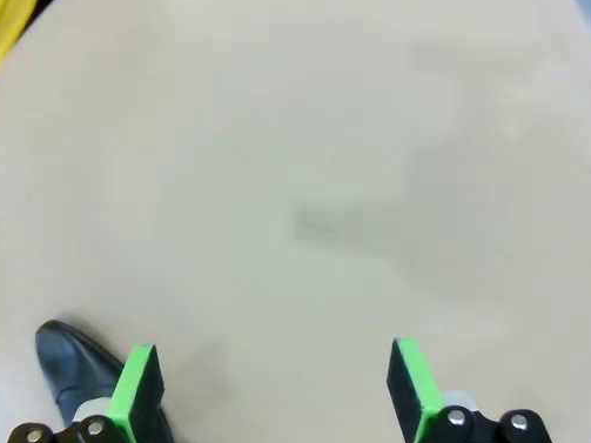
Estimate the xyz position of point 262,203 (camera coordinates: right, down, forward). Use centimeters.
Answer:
(-2.3, -1.3, 30.3)

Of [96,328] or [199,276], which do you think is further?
[96,328]

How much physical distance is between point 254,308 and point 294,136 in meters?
0.130

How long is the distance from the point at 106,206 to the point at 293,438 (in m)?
0.251

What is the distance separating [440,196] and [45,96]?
1.123 feet

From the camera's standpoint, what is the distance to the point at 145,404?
113mm

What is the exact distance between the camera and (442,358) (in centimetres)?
29.2

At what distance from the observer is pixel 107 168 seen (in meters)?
0.325

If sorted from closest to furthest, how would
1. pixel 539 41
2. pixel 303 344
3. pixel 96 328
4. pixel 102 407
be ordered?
pixel 102 407 → pixel 539 41 → pixel 303 344 → pixel 96 328

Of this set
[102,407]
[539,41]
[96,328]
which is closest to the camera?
[102,407]

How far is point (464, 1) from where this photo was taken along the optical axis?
0.253 metres

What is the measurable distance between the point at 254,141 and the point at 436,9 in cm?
16.0

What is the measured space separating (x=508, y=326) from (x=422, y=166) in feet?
0.435

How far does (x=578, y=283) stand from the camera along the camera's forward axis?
0.263 meters

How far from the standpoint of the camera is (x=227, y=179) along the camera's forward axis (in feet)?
1.002

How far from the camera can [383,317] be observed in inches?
11.69

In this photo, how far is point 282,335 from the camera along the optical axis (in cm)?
31.4

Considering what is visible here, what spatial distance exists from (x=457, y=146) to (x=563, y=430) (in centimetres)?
25.4

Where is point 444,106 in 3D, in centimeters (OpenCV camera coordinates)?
(10.1, -7.7, 26.8)

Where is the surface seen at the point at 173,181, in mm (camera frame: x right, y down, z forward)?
(-93, -31, 315)

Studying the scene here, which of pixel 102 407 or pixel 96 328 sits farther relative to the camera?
pixel 96 328

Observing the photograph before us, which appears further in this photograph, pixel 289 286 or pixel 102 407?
pixel 289 286

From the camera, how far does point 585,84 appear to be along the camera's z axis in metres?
0.243
